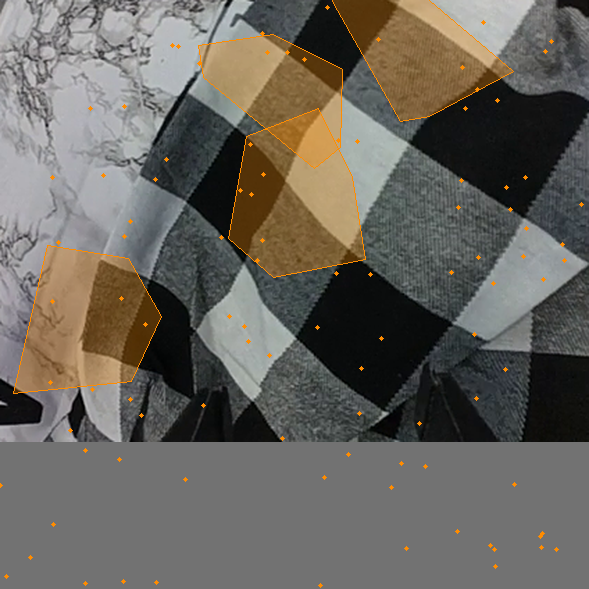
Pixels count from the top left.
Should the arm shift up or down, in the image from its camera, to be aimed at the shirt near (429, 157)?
In the camera picture, the vertical way to aim at the shirt near (429, 157) is up.
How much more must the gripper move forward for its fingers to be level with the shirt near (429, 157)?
To be level with the shirt near (429, 157), the gripper must still advance 53 millimetres.
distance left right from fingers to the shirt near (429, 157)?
To line the gripper up with the shirt near (429, 157), it needs to move 32 millimetres to the right.
